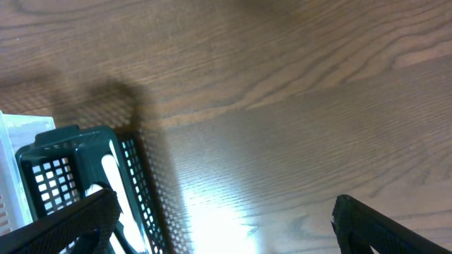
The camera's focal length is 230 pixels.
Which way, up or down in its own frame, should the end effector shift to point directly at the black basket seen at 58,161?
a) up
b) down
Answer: b
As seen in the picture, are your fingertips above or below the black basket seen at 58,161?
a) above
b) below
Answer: b
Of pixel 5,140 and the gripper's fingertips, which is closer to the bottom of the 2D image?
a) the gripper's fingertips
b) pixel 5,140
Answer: a
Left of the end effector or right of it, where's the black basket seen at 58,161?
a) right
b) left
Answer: b
